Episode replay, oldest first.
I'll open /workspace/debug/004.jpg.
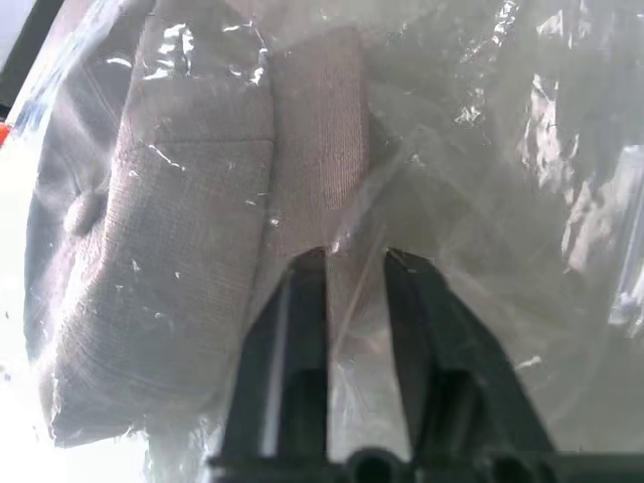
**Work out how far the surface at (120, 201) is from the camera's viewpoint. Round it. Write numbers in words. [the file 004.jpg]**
eleven centimetres

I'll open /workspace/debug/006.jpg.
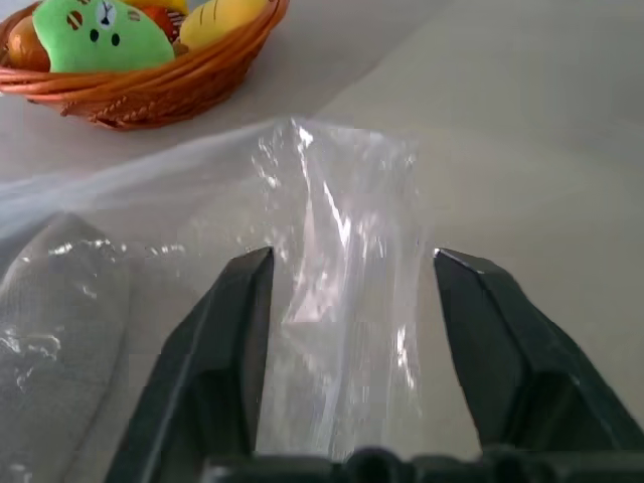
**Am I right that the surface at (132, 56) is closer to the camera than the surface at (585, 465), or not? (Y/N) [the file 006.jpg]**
N

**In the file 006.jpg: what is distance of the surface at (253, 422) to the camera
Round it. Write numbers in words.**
seven centimetres

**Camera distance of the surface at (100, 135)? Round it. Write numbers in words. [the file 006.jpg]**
thirty-three centimetres

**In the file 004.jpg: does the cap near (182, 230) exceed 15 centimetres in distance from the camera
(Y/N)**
N

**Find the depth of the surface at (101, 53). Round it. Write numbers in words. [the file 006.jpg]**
twenty-eight centimetres

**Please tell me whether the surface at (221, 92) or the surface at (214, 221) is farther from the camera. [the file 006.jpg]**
the surface at (221, 92)

